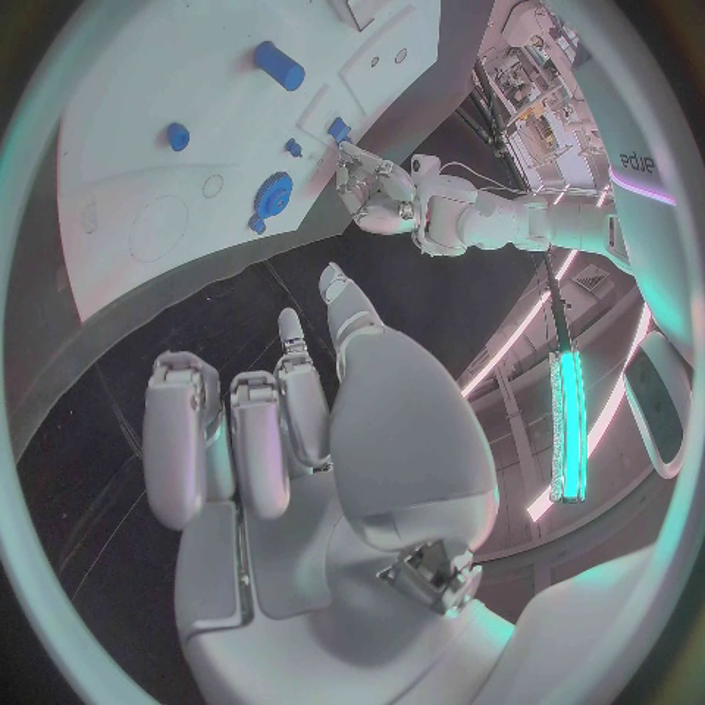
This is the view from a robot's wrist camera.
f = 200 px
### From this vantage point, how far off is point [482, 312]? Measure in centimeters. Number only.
113.9

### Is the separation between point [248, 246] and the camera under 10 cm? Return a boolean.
False

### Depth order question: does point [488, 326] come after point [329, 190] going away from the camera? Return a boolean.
True

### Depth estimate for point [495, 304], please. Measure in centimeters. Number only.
113.7

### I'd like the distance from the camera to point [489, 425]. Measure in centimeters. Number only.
215.4

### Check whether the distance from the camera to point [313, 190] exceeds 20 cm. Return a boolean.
True

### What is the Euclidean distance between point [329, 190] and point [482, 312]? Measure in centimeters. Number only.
121.8

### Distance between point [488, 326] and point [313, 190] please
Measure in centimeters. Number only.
135.3

